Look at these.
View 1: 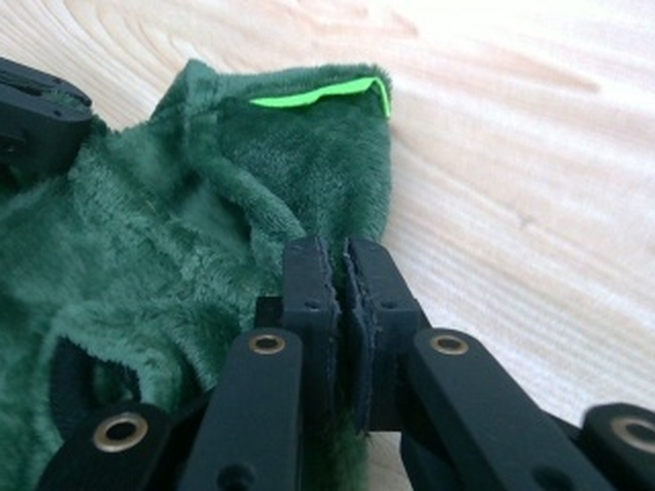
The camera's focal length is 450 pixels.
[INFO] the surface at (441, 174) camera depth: 155 millimetres
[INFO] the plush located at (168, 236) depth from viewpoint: 120 millimetres
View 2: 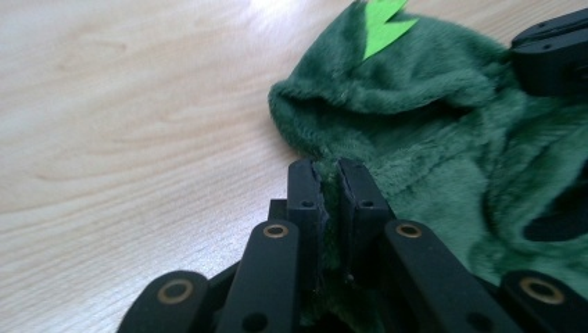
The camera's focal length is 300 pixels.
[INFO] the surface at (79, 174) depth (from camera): 125 millimetres
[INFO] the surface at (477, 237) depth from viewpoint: 97 millimetres
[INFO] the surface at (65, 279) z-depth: 109 millimetres
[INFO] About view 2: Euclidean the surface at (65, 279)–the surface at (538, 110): 188 millimetres
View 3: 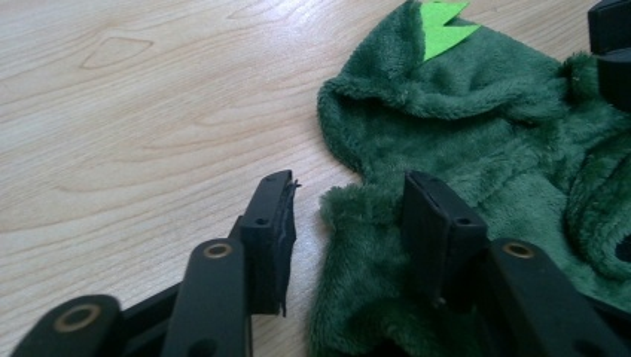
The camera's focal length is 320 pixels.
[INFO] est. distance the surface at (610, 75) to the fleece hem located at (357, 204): 114 millimetres
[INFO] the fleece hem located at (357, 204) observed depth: 86 millimetres
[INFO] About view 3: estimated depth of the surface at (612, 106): 120 millimetres
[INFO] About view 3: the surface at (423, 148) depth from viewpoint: 130 millimetres
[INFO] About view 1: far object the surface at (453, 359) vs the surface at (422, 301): The surface at (422, 301)
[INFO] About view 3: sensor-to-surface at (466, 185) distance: 107 millimetres
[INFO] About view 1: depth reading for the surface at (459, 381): 62 millimetres
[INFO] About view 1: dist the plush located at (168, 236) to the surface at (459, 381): 87 millimetres
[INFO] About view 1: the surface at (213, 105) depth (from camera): 143 millimetres
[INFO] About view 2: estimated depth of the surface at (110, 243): 116 millimetres
